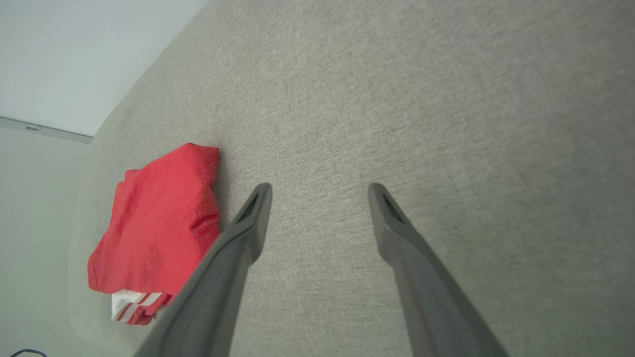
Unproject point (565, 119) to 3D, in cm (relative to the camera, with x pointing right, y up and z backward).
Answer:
(12.0, 2.7, -11.0)

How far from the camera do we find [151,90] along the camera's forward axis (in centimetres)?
39.0

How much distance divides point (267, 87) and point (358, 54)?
8.6cm

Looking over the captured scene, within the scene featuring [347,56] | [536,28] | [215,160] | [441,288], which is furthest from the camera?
[215,160]

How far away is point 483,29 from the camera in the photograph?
0.135m

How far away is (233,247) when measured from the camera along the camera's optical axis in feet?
0.246

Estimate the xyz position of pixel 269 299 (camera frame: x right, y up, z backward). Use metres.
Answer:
(-0.037, -0.100, -0.193)

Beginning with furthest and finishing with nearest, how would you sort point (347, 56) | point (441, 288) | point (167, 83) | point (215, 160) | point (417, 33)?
point (167, 83) → point (215, 160) → point (347, 56) → point (417, 33) → point (441, 288)

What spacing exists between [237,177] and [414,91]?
6.27 inches

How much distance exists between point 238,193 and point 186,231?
52mm

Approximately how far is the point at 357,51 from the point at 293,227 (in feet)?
0.453

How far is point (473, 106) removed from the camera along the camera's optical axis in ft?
0.432

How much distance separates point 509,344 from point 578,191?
0.082 m

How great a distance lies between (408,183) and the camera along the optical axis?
0.145 meters

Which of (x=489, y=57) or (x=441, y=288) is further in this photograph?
(x=489, y=57)

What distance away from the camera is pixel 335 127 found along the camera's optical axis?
6.84 inches

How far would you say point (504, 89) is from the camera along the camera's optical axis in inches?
4.94

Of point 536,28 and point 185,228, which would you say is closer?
point 536,28

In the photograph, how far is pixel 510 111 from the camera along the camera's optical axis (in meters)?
0.123

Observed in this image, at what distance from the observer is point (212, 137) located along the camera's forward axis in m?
0.250

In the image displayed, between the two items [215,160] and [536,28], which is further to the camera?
[215,160]

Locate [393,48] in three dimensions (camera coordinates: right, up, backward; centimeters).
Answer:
(5.2, 8.5, -16.0)

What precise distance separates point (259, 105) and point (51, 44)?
0.736m
